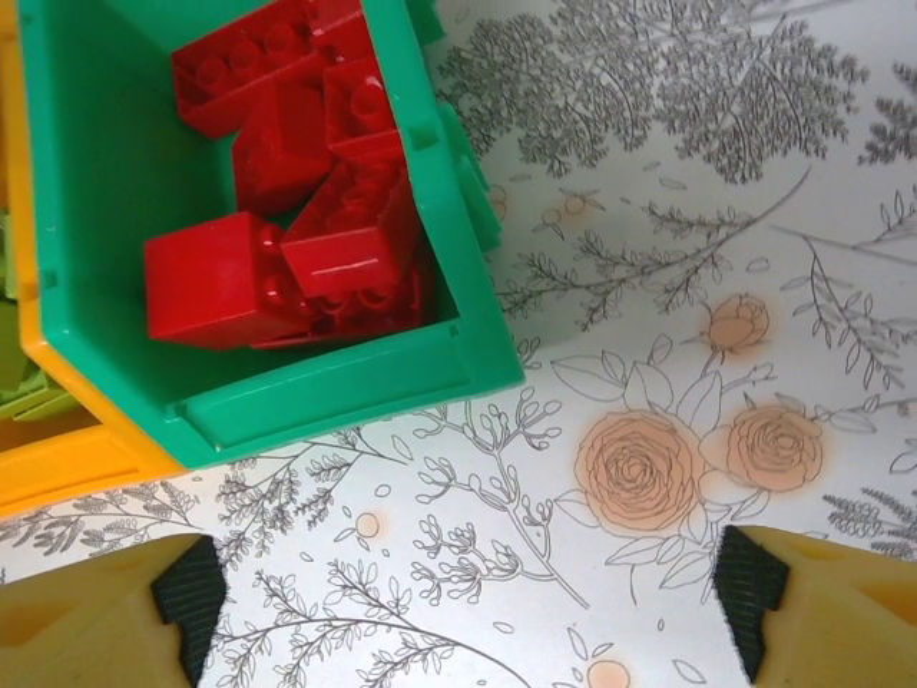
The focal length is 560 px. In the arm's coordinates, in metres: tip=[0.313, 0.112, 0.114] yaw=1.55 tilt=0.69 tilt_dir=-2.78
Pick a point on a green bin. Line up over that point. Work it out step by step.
Green bin: pixel (344, 386)
Going straight down, the gripper lands at: (553, 503)
Error right in the image ≈ -0.054 m
Error up in the image ≈ 0.038 m
Image right, in the arm's axes = (cos(yaw), sin(yaw)) = (cos(1.55), sin(1.55)) = (0.021, 1.000)
Image up, in the arm's axes = (-sin(yaw), cos(yaw)) = (-1.000, 0.021)
Move = error right × image right + error up × image up = -0.054 × (0.021, 1.000) + 0.038 × (-1.000, 0.021) = (-0.039, -0.053) m
Goal = tip + move = (0.313, 0.112) + (-0.039, -0.053) = (0.274, 0.059) m
Distance to move = √((-0.039)² + (-0.053)²) = 0.066 m
Lined up before the move (within 0.02 m)? 0.066 ≥ 0.02, so no
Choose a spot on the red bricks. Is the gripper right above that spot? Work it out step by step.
Red bricks: pixel (308, 215)
Going straight down, the gripper lands at: (553, 503)
Error right in the image ≈ -0.063 m
Error up in the image ≈ 0.090 m
Image right, in the arm's axes = (cos(yaw), sin(yaw)) = (cos(1.55), sin(1.55)) = (0.021, 1.000)
Image up, in the arm's axes = (-sin(yaw), cos(yaw)) = (-1.000, 0.021)
Move = error right × image right + error up × image up = -0.063 × (0.021, 1.000) + 0.090 × (-1.000, 0.021) = (-0.091, -0.061) m
Goal = tip + move = (0.313, 0.112) + (-0.091, -0.061) = (0.222, 0.051) m
Distance to move = √((-0.091)² + (-0.061)²) = 0.110 m
Lined up (within 0.02 m)? 0.110 ≥ 0.02, so no
